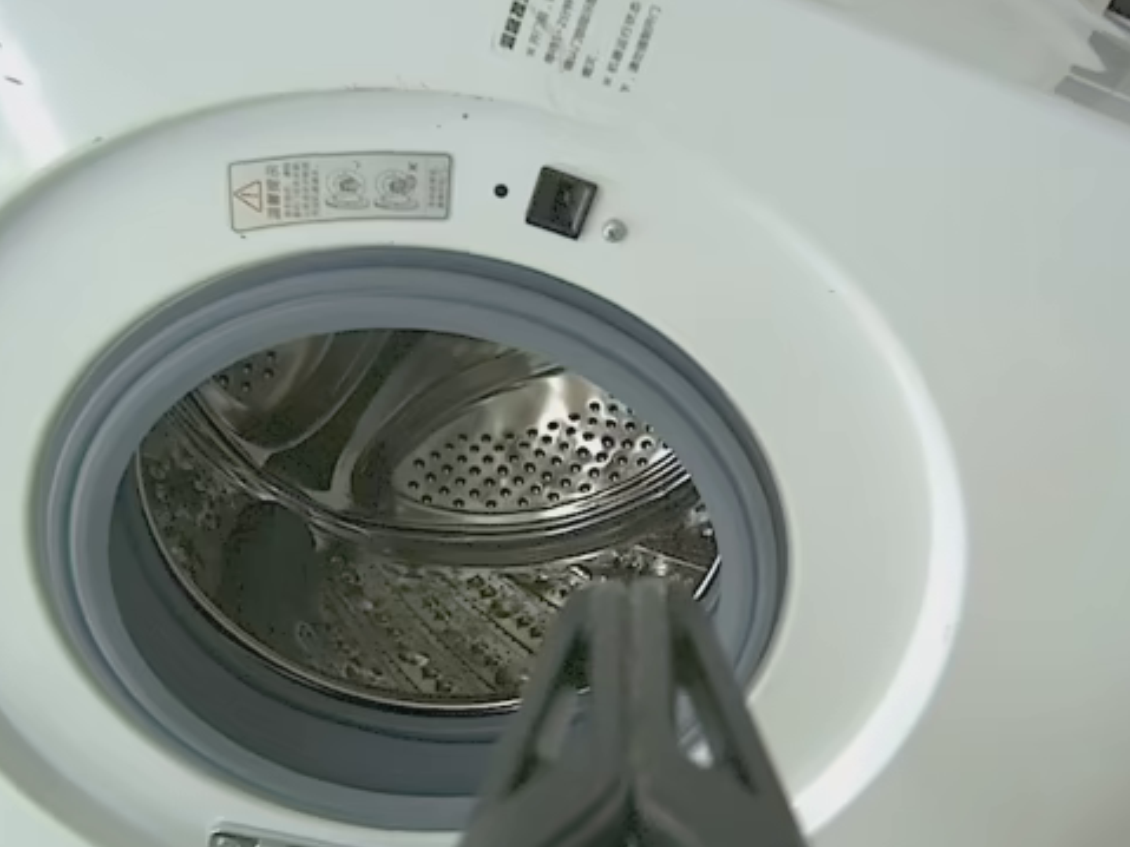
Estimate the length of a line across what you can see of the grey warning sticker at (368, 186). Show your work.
True span ≈ 8.2 cm
Edge pixels: (226, 197), (452, 180)
Span in pixels = √((452 - 226)² + (197 - 180)²) = 227 px
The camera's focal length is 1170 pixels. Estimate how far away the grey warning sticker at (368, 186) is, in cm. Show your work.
Depth = focal length × true span / span in pixels = 1170 × 8.2 / 227 = 42.3 cm
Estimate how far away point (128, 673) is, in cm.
57.0
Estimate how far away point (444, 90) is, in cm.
39.9
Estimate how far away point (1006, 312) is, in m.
0.44
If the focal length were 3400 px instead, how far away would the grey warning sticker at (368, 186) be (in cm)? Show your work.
Depth = focal length × true span / span in pixels = 3400 × 8.2 / 227 = 122.8 cm
